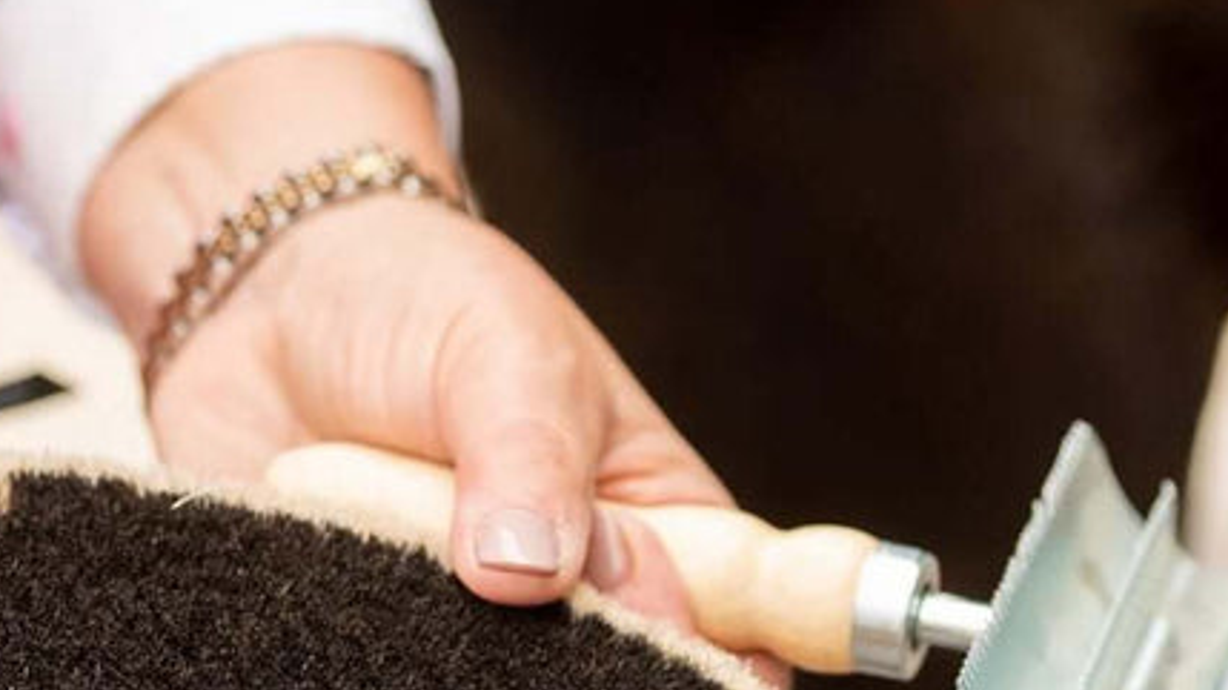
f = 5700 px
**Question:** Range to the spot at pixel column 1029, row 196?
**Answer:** The distance between the lens and the spot at pixel column 1029, row 196 is 116.4 centimetres.

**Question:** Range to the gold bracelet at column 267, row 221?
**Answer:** The distance between the lens and the gold bracelet at column 267, row 221 is 98.1 centimetres.

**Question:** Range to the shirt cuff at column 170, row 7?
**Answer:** The distance between the lens and the shirt cuff at column 170, row 7 is 100.0 centimetres.

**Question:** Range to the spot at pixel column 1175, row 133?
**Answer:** The distance between the lens and the spot at pixel column 1175, row 133 is 115.6 centimetres.

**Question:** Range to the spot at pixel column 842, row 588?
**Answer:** The distance between the lens and the spot at pixel column 842, row 588 is 90.2 centimetres.

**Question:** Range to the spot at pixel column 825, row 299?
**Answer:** The distance between the lens and the spot at pixel column 825, row 299 is 119.2 centimetres.

